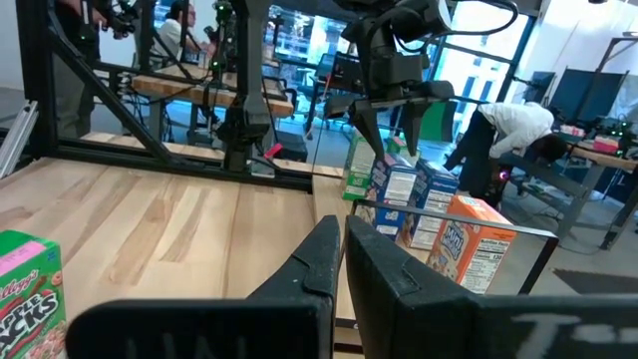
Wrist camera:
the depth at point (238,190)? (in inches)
26.2 inches

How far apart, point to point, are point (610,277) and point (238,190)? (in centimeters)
278.6 centimeters

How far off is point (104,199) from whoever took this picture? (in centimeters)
53.2 centimeters

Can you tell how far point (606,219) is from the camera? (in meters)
2.847 meters

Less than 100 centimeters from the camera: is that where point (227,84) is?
no

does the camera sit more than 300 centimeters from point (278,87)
no

